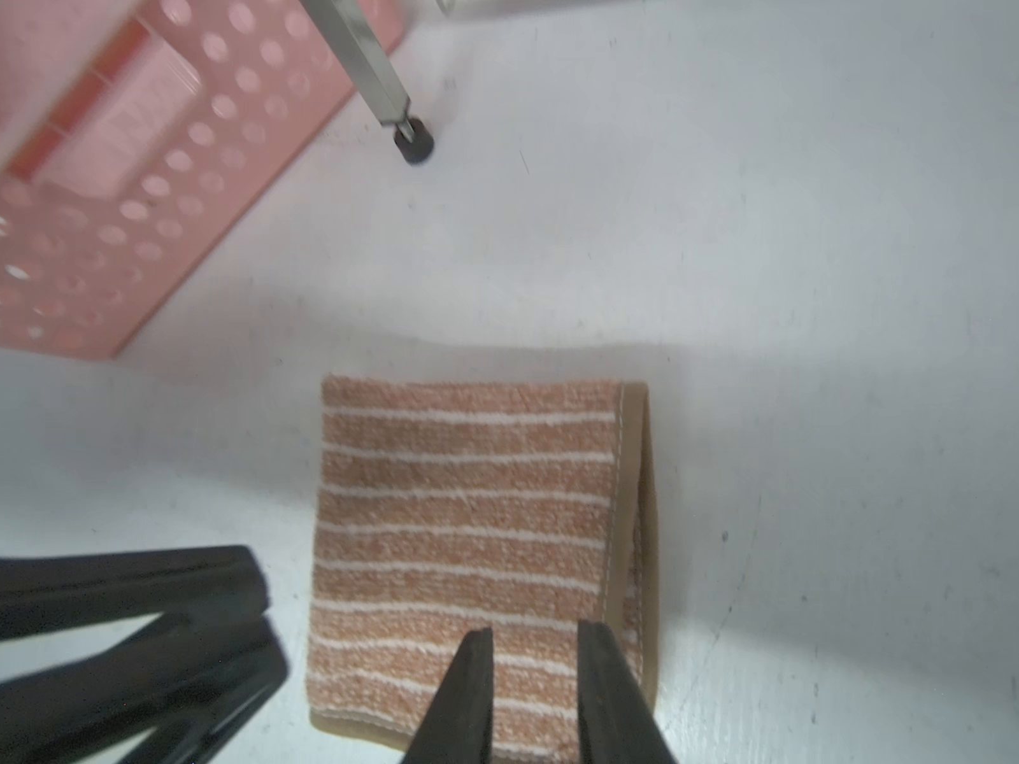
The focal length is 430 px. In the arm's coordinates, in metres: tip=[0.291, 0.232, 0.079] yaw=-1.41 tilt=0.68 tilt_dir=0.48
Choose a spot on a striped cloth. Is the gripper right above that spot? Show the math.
Striped cloth: pixel (488, 521)
Where the gripper would land: (534, 575)
Gap right in the image ≈ -0.018 m
Gap up in the image ≈ 0.017 m
Image right, in the arm's axes = (cos(yaw), sin(yaw)) = (cos(-1.41), sin(-1.41)) = (0.160, -0.987)
Image up, in the arm's axes = (-sin(yaw), cos(yaw)) = (0.987, 0.160)
Move = gap right * image right + gap up * image up = -0.018 * (0.160, -0.987) + 0.017 * (0.987, 0.160) = (0.014, 0.020) m
New position = tip + move = (0.291, 0.232) + (0.014, 0.020) = (0.305, 0.252) m
Length of the move = sqrt(0.014^2 + 0.020^2) = 0.024 m
Lined up (within 0.02 m)? 0.024 >= 0.02, so no
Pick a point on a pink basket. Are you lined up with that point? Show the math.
Pink basket: pixel (80, 131)
Where the gripper would land: (534, 575)
Gap right in the image ≈ -0.158 m
Gap up in the image ≈ 0.148 m
Image right, in the arm's axes = (cos(yaw), sin(yaw)) = (cos(-1.41), sin(-1.41)) = (0.160, -0.987)
Image up, in the arm's axes = (-sin(yaw), cos(yaw)) = (0.987, 0.160)
Move = gap right * image right + gap up * image up = -0.158 * (0.160, -0.987) + 0.148 * (0.987, 0.160) = (0.121, 0.180) m
New position = tip + move = (0.291, 0.232) + (0.121, 0.180) = (0.412, 0.412) m
Length of the move = sqrt(0.121^2 + 0.180^2) = 0.217 m
Lined up (within 0.02 m)? 0.217 >= 0.02, so no
